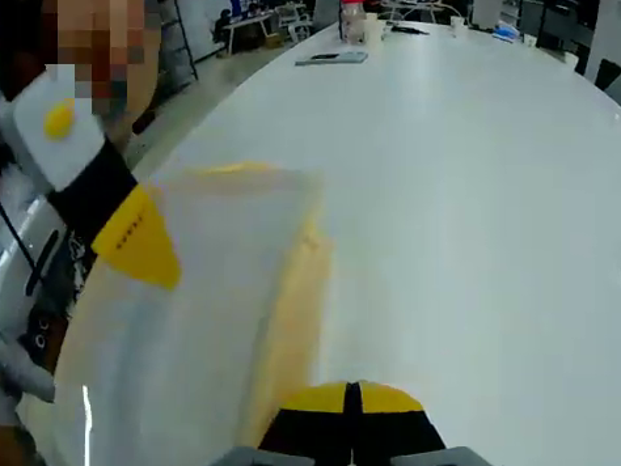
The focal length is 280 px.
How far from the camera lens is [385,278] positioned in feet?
0.610

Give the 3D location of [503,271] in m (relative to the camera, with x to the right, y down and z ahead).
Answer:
(0.148, 0.027, 0.174)

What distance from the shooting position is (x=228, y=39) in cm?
305.9

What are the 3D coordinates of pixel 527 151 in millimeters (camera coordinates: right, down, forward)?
(274, -118, 267)

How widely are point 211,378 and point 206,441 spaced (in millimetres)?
42

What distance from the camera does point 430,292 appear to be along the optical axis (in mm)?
174

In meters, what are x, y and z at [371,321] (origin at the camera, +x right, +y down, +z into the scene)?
(0.038, 0.056, 0.166)

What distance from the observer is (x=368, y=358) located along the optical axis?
0.495 feet

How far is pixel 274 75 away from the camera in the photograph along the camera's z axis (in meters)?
0.546

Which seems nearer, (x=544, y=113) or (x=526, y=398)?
(x=526, y=398)

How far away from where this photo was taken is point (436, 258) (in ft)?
0.627

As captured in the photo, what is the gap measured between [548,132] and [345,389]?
46.5cm

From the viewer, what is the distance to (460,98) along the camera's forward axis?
36.9cm

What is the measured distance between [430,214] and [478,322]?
0.103 metres

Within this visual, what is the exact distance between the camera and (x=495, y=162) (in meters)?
0.259

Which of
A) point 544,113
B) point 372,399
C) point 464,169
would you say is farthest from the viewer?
point 544,113

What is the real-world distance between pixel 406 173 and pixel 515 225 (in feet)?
0.390

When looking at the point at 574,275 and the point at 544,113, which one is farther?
the point at 544,113

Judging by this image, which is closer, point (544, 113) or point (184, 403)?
point (184, 403)

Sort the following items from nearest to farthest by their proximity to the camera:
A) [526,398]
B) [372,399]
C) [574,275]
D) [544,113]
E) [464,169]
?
[372,399], [526,398], [574,275], [464,169], [544,113]

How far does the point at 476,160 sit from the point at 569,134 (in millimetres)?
260

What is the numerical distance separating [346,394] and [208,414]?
10.6 centimetres

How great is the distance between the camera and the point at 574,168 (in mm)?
237
